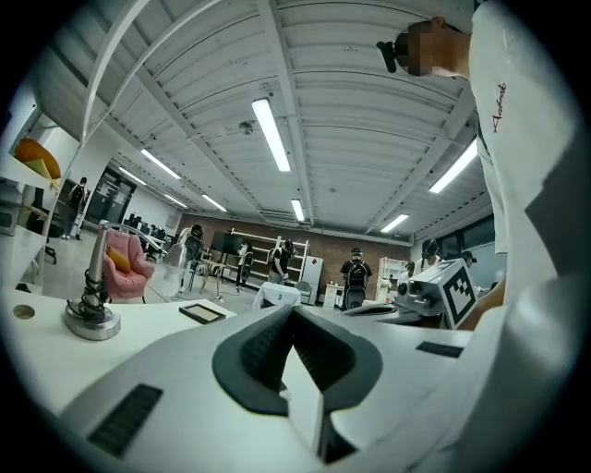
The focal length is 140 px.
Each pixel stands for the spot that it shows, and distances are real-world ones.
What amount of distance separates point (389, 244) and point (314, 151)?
414.1 cm

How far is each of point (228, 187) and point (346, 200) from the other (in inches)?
131.12

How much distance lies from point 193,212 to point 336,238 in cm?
565.7

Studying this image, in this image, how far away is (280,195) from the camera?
3763mm

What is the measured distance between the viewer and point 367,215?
3.743 meters

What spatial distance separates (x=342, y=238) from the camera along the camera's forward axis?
452.4 centimetres

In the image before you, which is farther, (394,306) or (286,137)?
(286,137)

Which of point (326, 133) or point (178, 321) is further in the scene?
point (326, 133)

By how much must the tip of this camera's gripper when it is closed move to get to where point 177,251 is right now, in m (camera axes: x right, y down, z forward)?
(-0.289, -0.012, 0.170)

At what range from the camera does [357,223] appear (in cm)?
426.2

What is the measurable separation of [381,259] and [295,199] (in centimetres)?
352.4

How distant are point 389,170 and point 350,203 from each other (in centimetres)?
142.4

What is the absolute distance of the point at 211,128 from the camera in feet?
6.071

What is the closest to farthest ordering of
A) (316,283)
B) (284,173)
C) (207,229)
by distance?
(284,173) → (316,283) → (207,229)

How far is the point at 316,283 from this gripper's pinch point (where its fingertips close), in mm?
4387

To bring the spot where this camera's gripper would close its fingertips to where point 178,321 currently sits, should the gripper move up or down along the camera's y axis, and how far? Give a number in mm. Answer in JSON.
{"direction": "down", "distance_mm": 231}

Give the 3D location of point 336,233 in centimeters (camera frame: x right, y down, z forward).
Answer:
(141.7, -5.4, 447.5)

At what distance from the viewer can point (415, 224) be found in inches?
135.44

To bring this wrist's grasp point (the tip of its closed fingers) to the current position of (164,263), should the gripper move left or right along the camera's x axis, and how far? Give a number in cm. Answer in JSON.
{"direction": "left", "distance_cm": 30.7}

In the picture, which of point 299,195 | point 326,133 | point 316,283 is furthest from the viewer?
point 316,283

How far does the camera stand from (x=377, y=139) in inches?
61.68

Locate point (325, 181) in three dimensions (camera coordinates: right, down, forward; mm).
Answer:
(676, -1136, 2810)

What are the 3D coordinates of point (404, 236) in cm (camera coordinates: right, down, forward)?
(396.8, 7.4, 419.7)

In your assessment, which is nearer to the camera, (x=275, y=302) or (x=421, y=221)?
(x=275, y=302)

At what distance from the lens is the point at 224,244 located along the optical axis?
437.7 cm

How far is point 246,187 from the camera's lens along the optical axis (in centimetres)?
373.0

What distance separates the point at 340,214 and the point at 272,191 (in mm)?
2095
